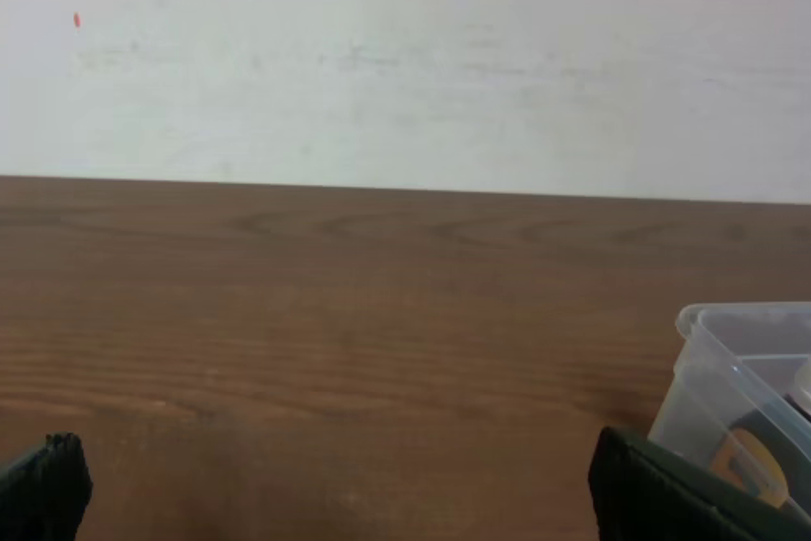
fingertips to the container @ (751,346) = 29.2cm
